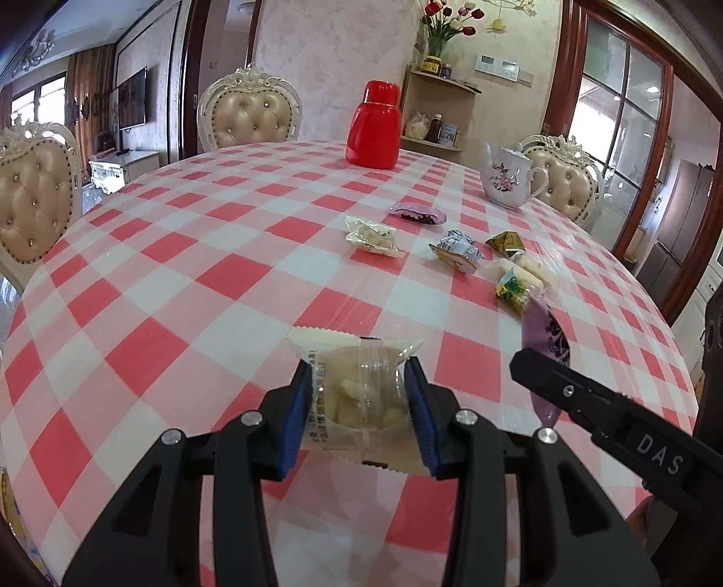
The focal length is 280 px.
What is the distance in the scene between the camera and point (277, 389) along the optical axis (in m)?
0.10

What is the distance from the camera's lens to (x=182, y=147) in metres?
1.90

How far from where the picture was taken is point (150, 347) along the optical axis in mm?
161

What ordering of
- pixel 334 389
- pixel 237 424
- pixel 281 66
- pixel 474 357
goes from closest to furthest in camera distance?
1. pixel 237 424
2. pixel 334 389
3. pixel 474 357
4. pixel 281 66

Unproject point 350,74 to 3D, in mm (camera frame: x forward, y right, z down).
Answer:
(1065, -49, -1115)

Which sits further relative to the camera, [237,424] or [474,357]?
[474,357]

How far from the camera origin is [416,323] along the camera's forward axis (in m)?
0.23

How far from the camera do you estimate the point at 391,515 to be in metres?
0.11

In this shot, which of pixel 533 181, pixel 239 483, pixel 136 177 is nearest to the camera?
pixel 239 483

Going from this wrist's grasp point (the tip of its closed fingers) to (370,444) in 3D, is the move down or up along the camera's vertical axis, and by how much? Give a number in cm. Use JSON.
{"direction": "down", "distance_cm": 2.1}

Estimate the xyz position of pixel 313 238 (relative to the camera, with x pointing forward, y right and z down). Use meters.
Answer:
(0.315, -0.055, -0.068)

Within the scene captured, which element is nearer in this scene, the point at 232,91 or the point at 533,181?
the point at 533,181

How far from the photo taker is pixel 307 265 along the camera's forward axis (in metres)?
0.27

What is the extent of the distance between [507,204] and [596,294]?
326 mm

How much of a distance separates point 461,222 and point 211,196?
421 millimetres

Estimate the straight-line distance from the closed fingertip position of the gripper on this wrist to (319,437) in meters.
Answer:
0.04

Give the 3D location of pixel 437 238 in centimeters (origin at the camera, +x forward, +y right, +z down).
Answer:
(37.2, 10.7, -8.2)

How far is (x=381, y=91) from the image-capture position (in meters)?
0.54

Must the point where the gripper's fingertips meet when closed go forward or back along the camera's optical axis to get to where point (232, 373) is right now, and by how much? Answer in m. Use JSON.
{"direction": "forward", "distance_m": 0.033}

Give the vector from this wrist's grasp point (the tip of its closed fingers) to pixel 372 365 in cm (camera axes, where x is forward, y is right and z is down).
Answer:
(-2.5, 0.5, -0.8)

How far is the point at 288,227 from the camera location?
33.0 centimetres

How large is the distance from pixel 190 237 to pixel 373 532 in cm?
33.6

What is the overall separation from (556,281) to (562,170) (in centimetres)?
114.7

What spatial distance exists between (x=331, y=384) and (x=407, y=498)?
0.09 meters

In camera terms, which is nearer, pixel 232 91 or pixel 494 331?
pixel 494 331

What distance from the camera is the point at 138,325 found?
172mm

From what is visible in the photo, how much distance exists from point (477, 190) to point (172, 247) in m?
0.71
